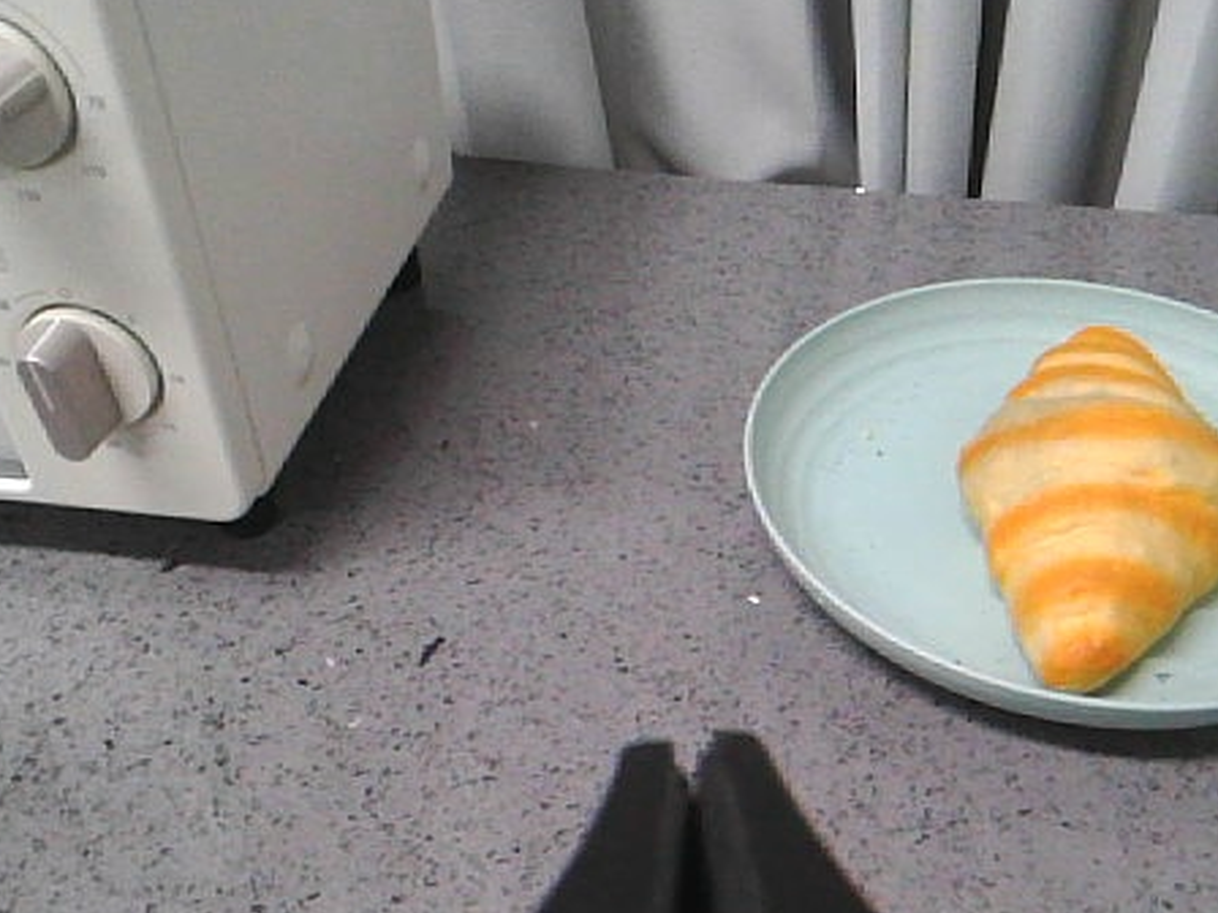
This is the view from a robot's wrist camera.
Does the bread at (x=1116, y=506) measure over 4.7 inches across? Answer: no
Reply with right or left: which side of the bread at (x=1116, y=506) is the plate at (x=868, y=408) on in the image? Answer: left
